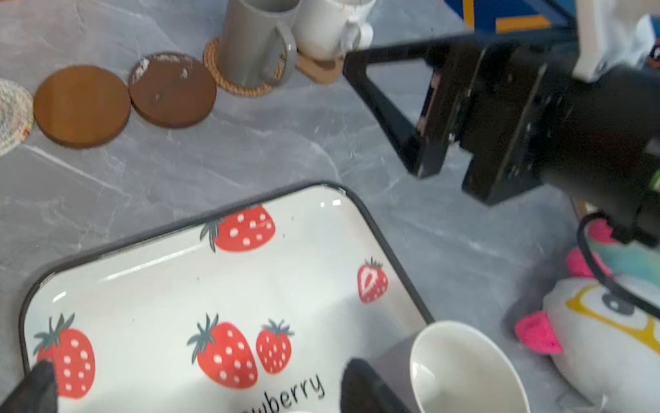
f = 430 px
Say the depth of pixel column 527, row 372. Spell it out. fifty-one centimetres
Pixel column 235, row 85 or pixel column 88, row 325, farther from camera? pixel column 235, row 85
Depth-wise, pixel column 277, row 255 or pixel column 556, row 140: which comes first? pixel column 556, row 140
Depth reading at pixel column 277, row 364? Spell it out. forty-one centimetres
